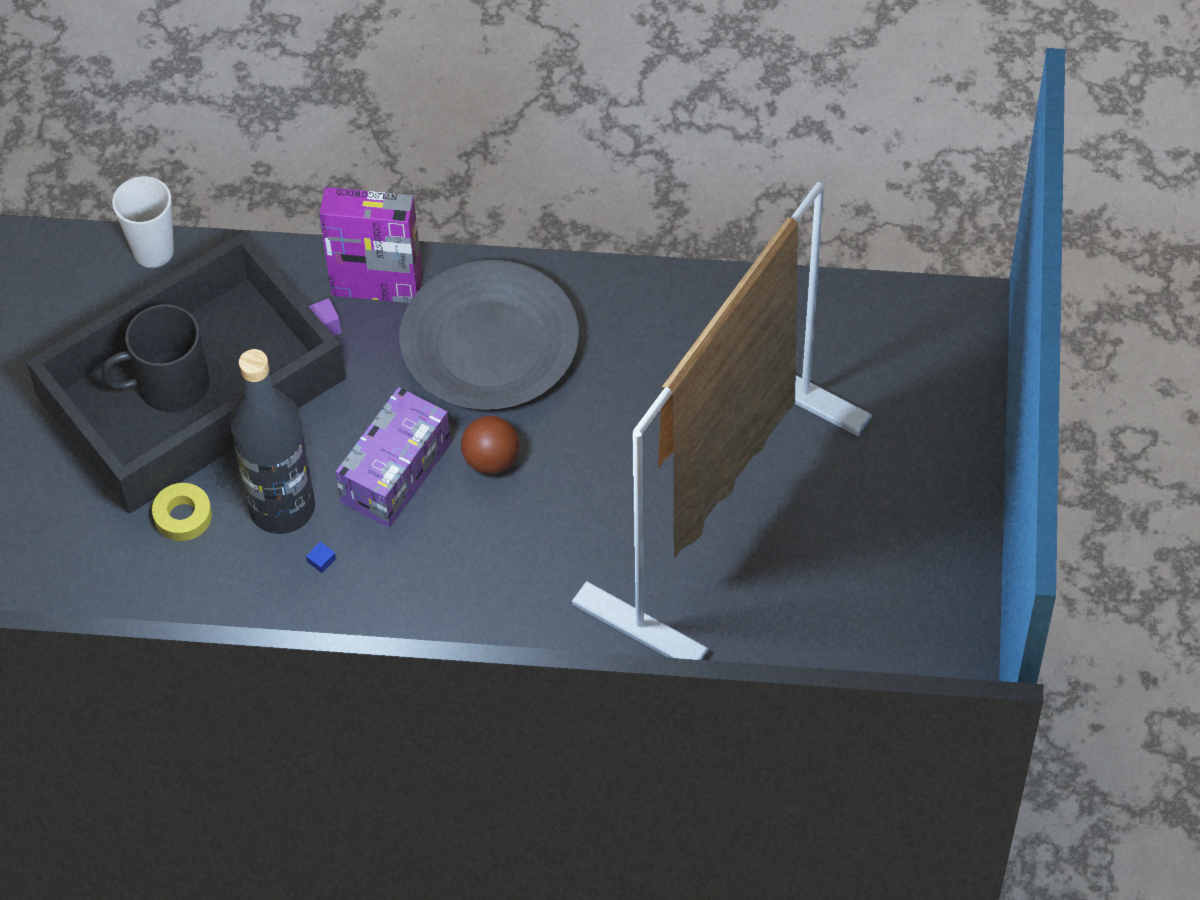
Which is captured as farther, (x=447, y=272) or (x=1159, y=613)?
(x=1159, y=613)

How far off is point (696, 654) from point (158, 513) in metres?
0.63

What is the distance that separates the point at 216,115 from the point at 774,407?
1.72 meters

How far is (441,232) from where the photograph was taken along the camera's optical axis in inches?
192.77

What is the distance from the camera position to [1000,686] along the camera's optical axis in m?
3.18

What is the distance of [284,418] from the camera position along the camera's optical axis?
136.92 inches

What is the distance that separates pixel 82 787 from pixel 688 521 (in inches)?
28.83

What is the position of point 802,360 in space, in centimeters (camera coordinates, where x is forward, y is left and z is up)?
(375.4, -23.7, 10.5)

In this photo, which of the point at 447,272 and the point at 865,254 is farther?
the point at 865,254

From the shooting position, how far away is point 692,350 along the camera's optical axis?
3.26 metres

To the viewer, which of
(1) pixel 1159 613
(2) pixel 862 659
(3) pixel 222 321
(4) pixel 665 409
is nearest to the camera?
(4) pixel 665 409

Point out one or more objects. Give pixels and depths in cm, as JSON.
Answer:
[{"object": "box", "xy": [371, 244], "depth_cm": 371.0}]

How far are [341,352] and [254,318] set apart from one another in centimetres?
15.0

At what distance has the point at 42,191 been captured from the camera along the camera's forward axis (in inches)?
194.84

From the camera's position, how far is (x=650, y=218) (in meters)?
4.90

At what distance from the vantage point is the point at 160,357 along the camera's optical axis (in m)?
3.76

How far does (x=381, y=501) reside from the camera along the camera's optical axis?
11.808 feet

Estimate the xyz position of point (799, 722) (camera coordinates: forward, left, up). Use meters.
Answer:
(3.258, -0.202, -0.276)
